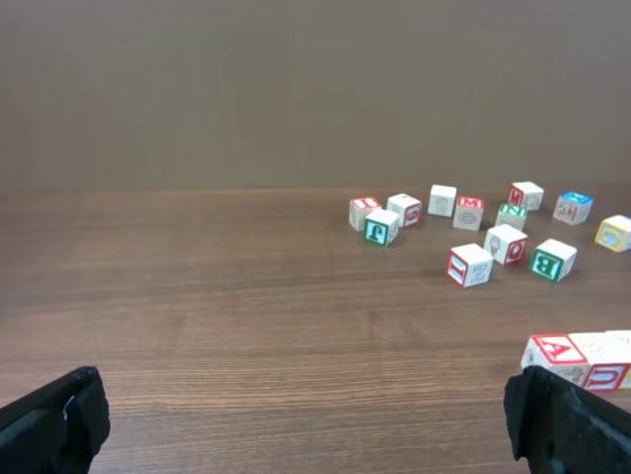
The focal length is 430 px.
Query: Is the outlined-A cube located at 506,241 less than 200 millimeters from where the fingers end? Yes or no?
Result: No
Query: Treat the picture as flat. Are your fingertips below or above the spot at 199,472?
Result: Above
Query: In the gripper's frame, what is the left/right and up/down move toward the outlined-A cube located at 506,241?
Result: Right: 202 millimeters / down: 127 millimeters
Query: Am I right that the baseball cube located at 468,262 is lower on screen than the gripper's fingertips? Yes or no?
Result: No
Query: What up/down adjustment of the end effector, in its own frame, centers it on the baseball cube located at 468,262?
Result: Down: 129 millimeters
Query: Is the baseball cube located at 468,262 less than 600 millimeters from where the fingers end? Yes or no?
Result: Yes
